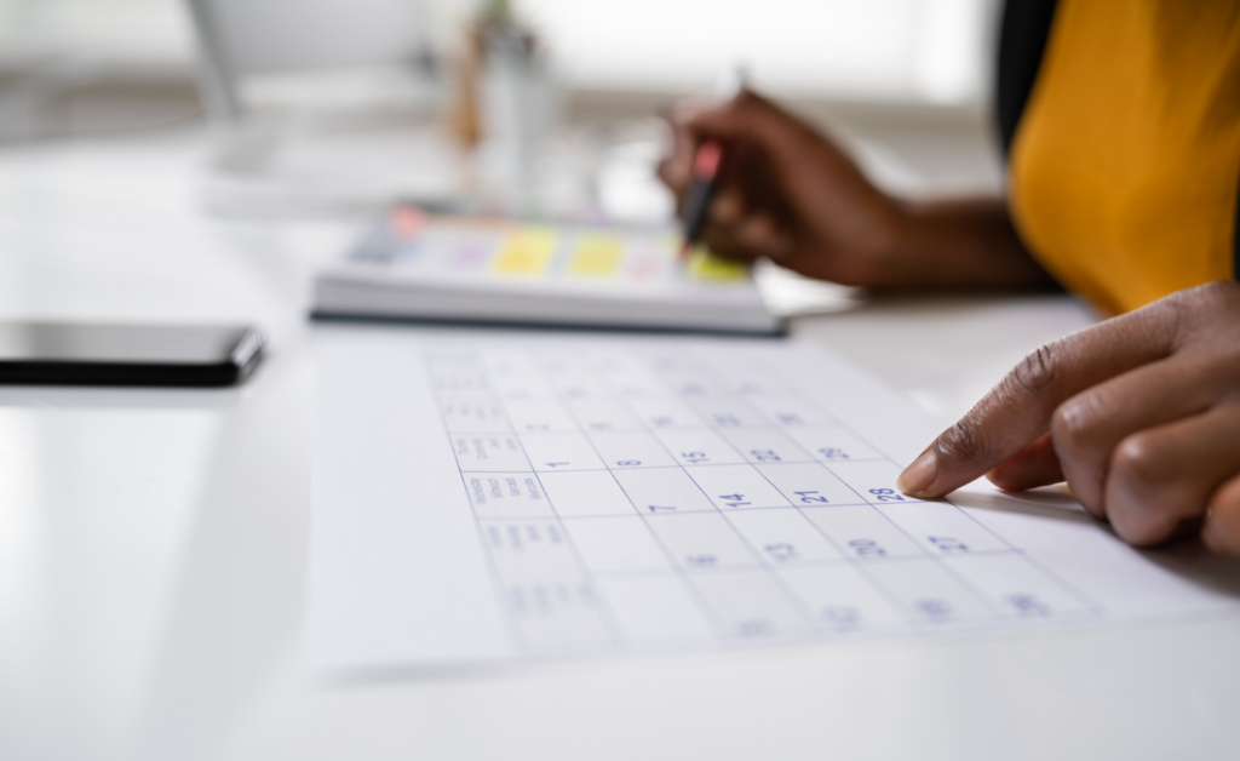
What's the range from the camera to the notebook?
57.3 cm.

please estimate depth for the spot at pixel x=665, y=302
55.8 cm.

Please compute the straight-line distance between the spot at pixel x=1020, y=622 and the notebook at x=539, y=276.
28.7 cm.

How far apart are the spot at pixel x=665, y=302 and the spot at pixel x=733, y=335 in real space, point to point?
3.2 cm.

